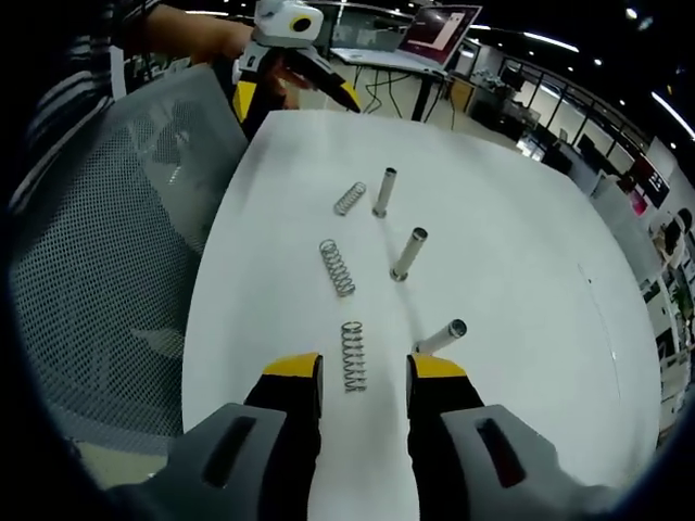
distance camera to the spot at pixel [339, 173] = 0.298 metres
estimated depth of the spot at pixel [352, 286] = 0.192 metres
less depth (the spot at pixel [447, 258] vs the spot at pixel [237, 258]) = the spot at pixel [237, 258]
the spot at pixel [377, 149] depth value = 0.363 metres
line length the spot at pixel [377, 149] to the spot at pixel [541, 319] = 0.356 metres
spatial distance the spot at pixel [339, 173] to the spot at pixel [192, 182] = 0.197 metres
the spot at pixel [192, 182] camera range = 0.225 metres
